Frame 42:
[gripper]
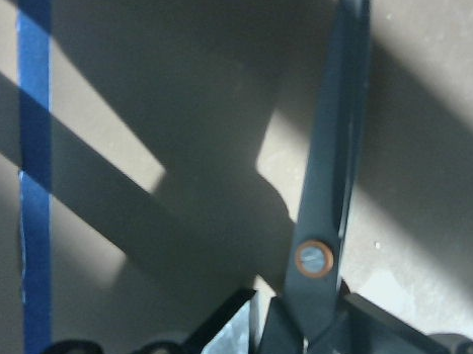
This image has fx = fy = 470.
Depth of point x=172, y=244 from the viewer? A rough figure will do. 145 millimeters
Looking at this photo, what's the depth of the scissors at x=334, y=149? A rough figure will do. 122 millimeters
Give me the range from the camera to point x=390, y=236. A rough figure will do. 133 millimeters
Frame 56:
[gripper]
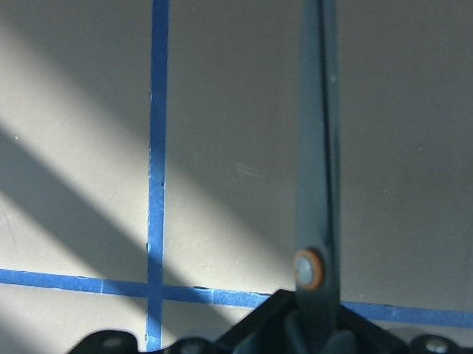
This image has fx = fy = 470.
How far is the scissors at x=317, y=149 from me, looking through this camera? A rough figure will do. 123 millimeters
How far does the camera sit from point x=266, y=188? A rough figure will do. 274 millimeters
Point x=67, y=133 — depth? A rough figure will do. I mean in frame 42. 144 millimeters
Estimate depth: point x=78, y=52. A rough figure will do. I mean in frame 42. 139 millimeters
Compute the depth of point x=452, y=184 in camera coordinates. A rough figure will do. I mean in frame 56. 258 millimeters
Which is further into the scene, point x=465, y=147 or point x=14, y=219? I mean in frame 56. point x=14, y=219
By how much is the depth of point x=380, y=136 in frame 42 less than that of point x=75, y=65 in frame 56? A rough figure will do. 160 millimeters
